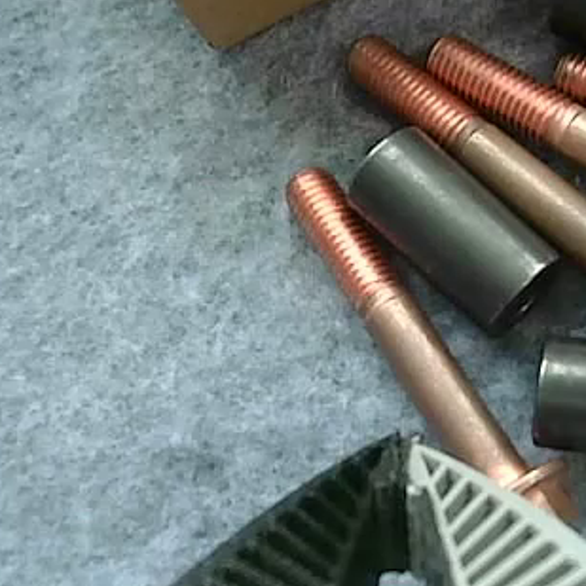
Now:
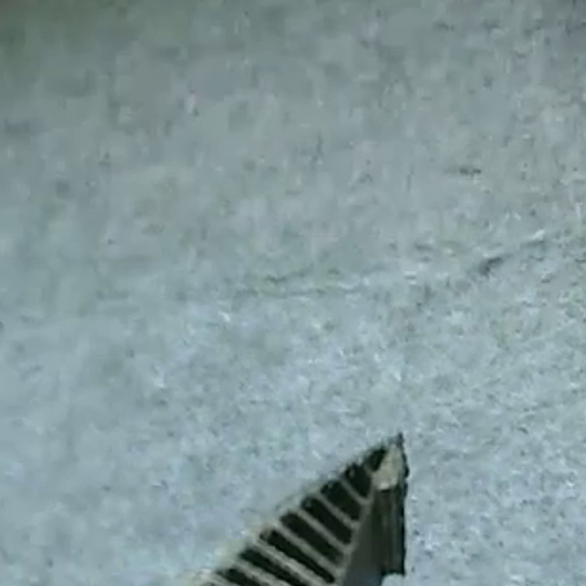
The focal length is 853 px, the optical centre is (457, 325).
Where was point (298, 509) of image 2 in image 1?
on the gripper
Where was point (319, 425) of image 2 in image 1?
out of view
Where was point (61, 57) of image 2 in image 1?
out of view
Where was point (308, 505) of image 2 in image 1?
on the gripper
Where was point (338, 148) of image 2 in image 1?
out of view
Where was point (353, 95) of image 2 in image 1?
out of view
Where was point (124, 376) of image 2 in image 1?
out of view
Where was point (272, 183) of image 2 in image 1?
out of view
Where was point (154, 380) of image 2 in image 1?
out of view
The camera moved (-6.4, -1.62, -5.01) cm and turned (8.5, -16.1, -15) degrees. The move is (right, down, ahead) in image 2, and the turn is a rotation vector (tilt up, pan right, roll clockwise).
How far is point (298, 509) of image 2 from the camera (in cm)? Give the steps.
Match in image 1: it moves with the camera, so can't triangulate
Estimated depth ≈ 10.9 cm
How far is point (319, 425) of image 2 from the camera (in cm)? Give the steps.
Match in image 1: out of view, so can't triangulate
Estimated depth ≈ 24.9 cm
